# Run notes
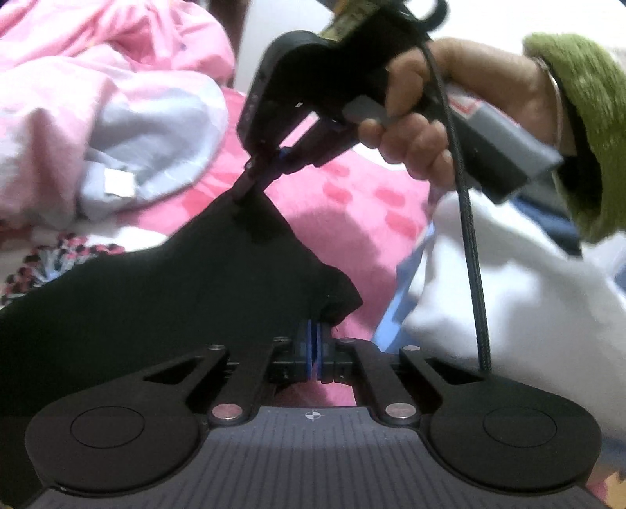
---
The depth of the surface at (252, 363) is 9 centimeters.
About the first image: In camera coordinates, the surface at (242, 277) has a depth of 21 centimeters.
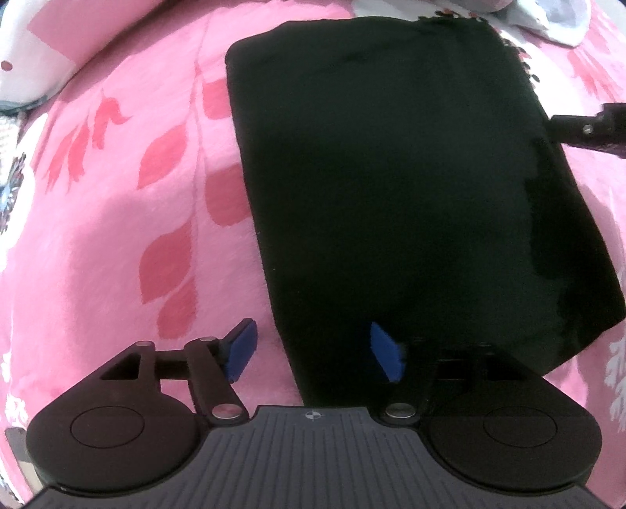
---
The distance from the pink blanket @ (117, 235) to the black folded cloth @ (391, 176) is 18 centimeters.
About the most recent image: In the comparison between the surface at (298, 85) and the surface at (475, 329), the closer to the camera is the surface at (475, 329).
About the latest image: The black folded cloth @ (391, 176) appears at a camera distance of 15 centimeters.
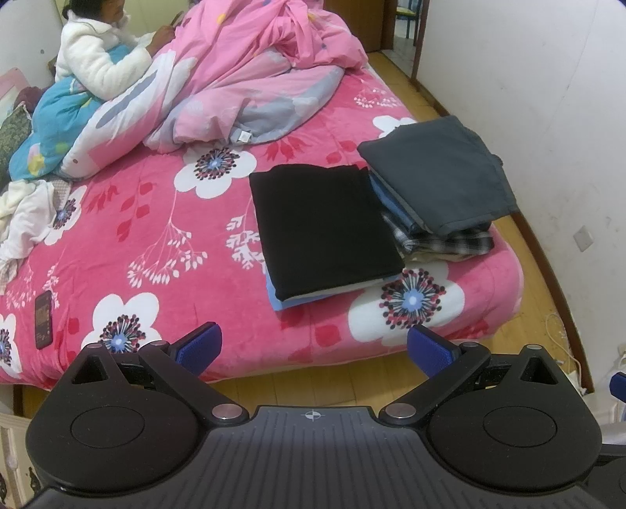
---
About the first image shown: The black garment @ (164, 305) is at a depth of 18 centimeters.
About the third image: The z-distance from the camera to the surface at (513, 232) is 121 centimeters.
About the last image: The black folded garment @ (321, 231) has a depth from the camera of 53 centimeters.
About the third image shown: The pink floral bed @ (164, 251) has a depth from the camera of 64 centimeters.
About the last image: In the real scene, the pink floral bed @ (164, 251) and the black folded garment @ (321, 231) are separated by 39 centimeters, point to point.
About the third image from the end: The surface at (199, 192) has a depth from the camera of 29 centimeters.
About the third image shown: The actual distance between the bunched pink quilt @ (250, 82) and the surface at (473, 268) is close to 83 centimeters.
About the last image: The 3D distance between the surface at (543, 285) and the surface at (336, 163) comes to 114 centimeters.
